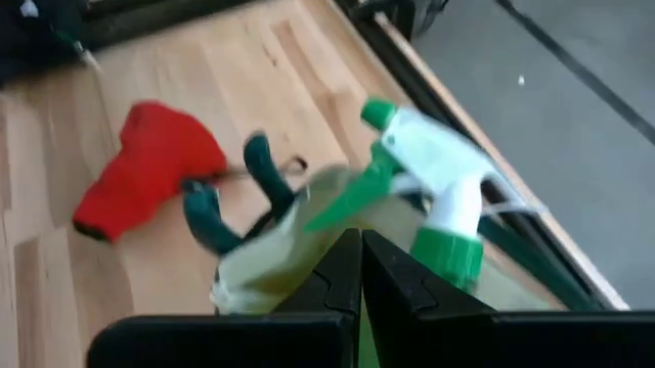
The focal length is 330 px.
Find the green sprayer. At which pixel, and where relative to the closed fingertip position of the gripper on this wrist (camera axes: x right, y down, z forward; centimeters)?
(435, 194), offset (3.7, -1.3, 4.4)

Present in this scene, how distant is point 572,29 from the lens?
1.653 m

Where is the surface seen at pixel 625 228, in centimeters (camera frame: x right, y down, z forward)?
(105.3, 16.2, 118.3)

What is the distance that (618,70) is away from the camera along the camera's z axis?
1.525 meters

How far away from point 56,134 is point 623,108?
75.40 inches

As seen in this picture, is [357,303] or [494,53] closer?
[357,303]

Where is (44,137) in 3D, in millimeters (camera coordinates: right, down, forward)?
(-310, -49, 351)

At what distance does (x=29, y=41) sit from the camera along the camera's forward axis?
372 millimetres

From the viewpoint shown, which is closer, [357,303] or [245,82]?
[357,303]

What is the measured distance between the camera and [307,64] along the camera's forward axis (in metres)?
0.394

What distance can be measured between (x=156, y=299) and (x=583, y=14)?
2.249m

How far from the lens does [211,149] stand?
12.16 inches

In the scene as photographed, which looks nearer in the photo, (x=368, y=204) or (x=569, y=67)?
(x=368, y=204)

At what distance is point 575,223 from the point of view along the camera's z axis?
1.194 m

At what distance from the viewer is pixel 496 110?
1429 millimetres

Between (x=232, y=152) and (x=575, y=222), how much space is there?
1316 millimetres

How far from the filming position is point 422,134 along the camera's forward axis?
6.51 inches

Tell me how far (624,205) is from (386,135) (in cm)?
149.9
